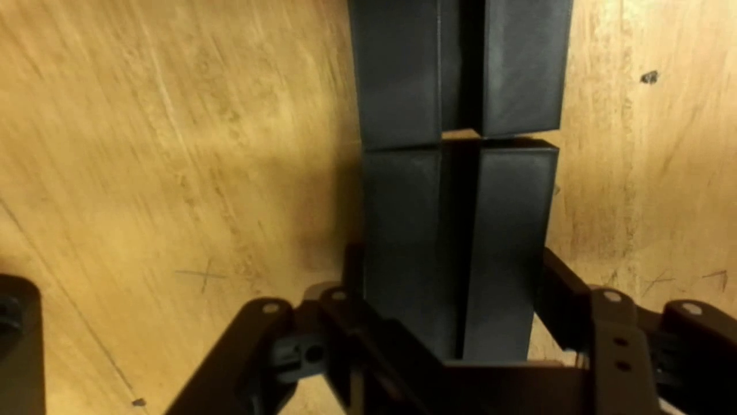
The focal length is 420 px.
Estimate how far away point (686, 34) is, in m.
0.140
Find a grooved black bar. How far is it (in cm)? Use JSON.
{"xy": [518, 160], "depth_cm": 12.9}
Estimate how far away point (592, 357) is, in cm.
8.9
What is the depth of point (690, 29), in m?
0.139
